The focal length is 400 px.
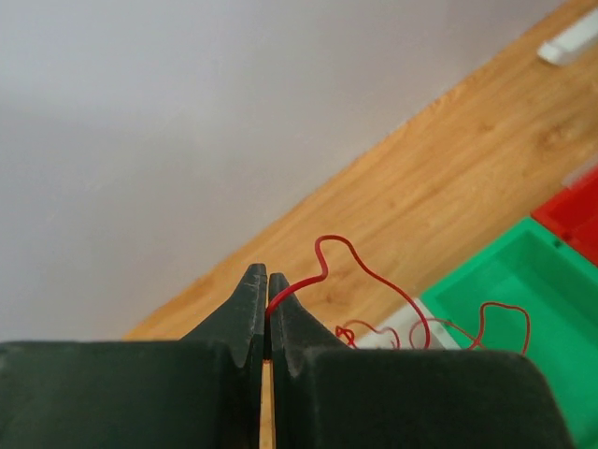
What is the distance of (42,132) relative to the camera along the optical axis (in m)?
0.364

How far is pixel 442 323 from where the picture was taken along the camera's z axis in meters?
0.357

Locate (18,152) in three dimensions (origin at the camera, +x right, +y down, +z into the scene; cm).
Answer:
(-26.8, -6.9, 36.5)

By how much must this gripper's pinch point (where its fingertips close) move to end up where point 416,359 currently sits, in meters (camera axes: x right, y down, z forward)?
(0.021, -0.009, -0.114)

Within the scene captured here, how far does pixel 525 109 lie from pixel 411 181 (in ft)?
0.519

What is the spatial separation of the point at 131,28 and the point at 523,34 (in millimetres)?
506

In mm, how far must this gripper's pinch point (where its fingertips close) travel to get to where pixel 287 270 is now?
396

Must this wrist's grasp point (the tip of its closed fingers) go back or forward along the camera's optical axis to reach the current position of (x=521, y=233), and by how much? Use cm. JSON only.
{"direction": "forward", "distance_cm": 21.7}

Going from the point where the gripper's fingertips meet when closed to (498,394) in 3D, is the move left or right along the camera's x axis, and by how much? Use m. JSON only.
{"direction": "right", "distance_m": 0.028}

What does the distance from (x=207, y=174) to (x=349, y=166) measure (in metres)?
0.207

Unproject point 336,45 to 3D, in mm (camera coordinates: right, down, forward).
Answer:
(41, -196, 447)

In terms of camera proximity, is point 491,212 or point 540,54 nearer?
point 491,212

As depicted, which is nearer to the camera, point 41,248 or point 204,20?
point 204,20

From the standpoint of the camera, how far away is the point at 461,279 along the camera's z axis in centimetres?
36.8

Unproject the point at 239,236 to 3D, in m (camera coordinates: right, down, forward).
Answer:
(-0.087, 0.017, 0.581)

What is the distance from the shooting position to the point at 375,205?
534 mm

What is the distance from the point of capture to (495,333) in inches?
15.98

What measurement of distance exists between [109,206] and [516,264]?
0.436 meters

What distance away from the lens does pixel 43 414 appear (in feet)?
0.096

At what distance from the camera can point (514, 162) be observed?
1.587ft

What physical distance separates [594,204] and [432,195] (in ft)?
0.525

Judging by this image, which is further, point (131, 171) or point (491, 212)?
point (491, 212)

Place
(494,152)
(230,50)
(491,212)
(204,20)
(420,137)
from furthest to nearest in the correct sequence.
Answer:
1. (420,137)
2. (494,152)
3. (491,212)
4. (230,50)
5. (204,20)

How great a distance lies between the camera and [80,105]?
36.4 cm

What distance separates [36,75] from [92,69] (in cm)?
4.6

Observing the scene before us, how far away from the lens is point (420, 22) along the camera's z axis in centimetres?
47.8

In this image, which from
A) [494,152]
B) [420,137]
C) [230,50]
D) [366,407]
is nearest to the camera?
[366,407]
